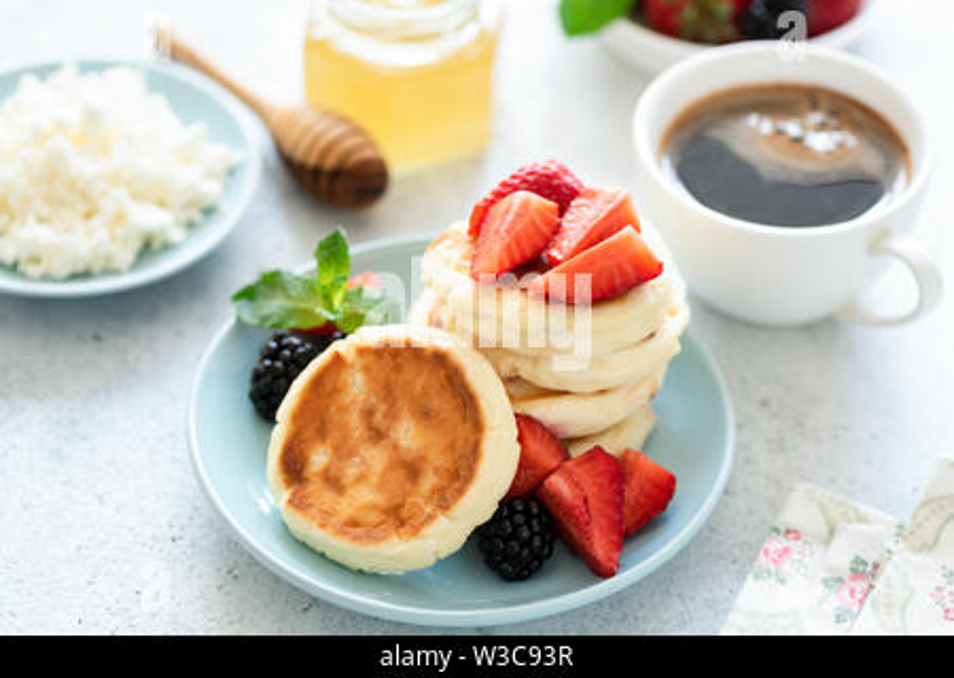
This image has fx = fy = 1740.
Determine whether the wooden honey dipper or the sliced strawberry at x=601, y=270 is closer to the camera.
Answer:
sliced strawberry
Roughly how far is the mint leaf sprig at x=314, y=295 from the golden brown pancake at x=393, y=448 in the actual scene in millimetres? Number only.
Answer:
83
What's the 3D distance the white coffee cup at x=779, y=251 to the sliced strawberry at x=601, y=270 in millimetres? Number only.
Answer:
107
Estimate how far from the lens the mint leaf sprig at x=314, y=295 is. Measure in millimetres. Number only.
Answer:
637
Does the golden brown pancake at x=393, y=448 lie farther from the camera than the spot at pixel x=236, y=187? (Y/N)
Answer:
N.
